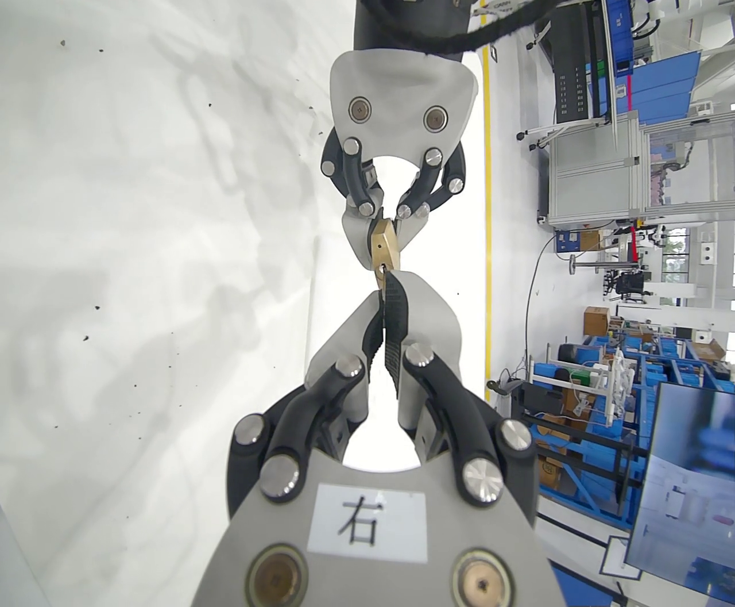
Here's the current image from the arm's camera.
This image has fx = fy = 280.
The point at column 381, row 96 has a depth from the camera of 13 cm.
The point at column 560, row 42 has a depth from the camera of 213 cm.
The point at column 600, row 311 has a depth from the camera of 424 cm.
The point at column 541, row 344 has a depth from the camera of 287 cm.
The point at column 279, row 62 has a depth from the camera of 24 cm.
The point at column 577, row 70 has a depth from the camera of 208 cm.
